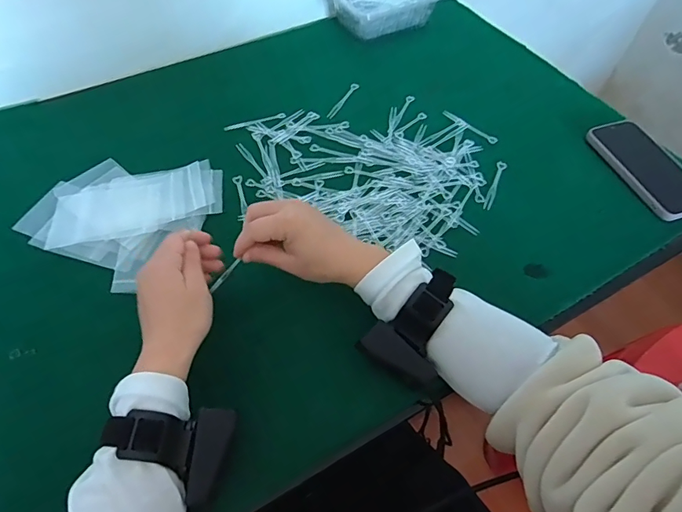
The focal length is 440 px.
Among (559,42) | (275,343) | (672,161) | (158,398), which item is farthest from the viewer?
(559,42)

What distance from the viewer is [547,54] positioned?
1244 millimetres

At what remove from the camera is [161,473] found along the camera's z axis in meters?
0.315

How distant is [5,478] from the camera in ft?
1.922

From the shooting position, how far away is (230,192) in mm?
524

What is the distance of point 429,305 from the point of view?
0.392m

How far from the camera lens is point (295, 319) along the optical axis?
1.723ft

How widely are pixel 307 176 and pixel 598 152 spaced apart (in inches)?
14.96

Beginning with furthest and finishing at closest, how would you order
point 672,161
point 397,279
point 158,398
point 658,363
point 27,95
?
point 658,363 > point 27,95 > point 672,161 > point 397,279 > point 158,398

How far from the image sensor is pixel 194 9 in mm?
831

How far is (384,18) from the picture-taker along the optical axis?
0.682m

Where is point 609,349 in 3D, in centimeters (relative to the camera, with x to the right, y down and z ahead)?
(75.3, 26.4, 125.9)

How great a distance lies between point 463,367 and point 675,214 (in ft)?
1.143

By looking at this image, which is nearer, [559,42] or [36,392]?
[36,392]

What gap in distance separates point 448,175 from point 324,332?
0.248 metres

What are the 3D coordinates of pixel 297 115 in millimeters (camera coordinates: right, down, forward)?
(-62, -192, 612)

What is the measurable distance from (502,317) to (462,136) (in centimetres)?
29.6

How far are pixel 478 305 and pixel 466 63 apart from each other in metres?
0.464

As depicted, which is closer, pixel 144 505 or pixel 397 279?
pixel 144 505

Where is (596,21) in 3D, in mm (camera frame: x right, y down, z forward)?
(672, -617, 1212)

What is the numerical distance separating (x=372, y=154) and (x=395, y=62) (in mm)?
297

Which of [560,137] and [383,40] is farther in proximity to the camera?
[383,40]

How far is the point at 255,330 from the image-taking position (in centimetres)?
51.2
